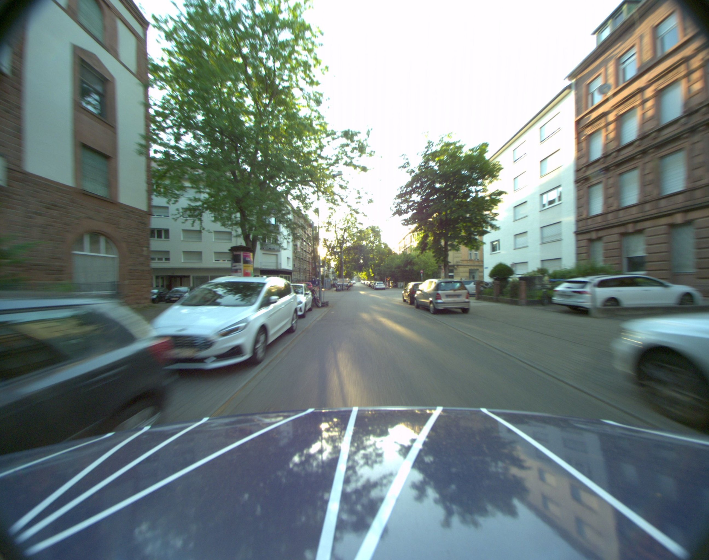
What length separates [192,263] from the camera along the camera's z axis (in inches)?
1243

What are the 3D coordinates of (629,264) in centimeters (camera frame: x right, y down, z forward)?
(1600, -107, 1456)

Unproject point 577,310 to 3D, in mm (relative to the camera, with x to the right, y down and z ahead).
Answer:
(8675, 1079, 9727)

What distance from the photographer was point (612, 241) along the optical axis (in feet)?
48.8

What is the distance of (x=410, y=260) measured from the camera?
143 ft

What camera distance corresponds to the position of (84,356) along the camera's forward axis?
5.88 feet

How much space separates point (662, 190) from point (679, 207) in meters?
1.34

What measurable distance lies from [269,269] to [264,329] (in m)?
30.6

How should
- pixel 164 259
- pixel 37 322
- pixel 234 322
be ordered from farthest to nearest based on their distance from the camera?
pixel 164 259 > pixel 234 322 > pixel 37 322

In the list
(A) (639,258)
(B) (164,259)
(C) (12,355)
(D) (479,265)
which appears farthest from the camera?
(D) (479,265)

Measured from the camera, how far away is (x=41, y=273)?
29.8 ft

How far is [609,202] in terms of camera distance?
1512cm

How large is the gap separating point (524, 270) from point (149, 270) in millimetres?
28668

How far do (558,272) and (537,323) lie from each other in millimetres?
11011

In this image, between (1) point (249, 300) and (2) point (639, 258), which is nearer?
(1) point (249, 300)

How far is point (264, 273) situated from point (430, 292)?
28707 mm

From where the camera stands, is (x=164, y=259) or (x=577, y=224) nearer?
(x=577, y=224)

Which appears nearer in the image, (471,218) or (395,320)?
(395,320)

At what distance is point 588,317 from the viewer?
985cm

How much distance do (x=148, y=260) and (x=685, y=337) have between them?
740 inches

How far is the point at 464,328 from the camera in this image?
334 inches

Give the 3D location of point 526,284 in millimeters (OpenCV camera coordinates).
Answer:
(10716, 113, 15600)

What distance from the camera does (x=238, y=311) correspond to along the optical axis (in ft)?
15.9
